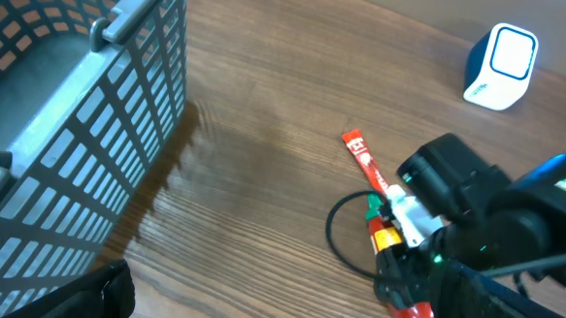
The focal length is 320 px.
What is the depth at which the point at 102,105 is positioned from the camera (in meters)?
0.23

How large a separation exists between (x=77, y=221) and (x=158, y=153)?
6.26 inches

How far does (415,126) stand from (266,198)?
0.948ft

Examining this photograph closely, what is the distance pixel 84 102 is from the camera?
7.71 inches

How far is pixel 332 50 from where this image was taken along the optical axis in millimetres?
573

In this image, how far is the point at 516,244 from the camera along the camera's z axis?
0.21 meters

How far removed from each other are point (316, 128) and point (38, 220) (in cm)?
37.6

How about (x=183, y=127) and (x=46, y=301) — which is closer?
(x=46, y=301)

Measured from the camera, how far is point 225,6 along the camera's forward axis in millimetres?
574

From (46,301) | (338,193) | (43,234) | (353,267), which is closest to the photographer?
(46,301)

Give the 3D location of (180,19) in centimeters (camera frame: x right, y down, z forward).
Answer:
(-9.6, -12.9, 29.5)

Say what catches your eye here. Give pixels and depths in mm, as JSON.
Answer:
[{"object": "bottle", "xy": [412, 313], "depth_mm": 363}, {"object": "thin red tube", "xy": [363, 157], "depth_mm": 489}]

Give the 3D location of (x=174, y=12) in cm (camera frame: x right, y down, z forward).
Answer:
(-9.5, -12.8, 27.7)

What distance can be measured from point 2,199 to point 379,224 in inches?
14.65

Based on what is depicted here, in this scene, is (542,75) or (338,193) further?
(542,75)

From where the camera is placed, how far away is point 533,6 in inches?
21.85

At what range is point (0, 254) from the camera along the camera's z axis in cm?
19.9

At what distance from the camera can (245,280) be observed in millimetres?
405
